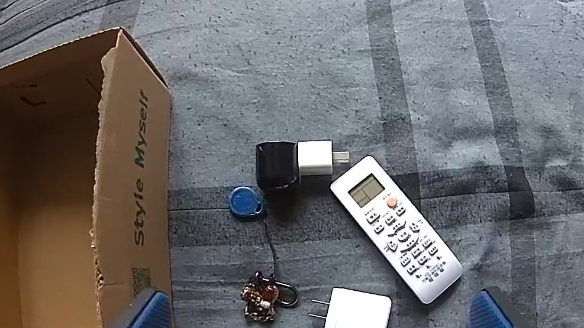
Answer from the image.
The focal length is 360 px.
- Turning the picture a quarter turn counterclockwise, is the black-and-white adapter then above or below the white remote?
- Below
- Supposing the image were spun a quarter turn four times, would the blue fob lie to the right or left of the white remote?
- Left
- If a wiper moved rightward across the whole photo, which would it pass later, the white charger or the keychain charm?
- The white charger
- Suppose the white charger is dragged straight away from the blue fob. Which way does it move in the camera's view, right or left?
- Right
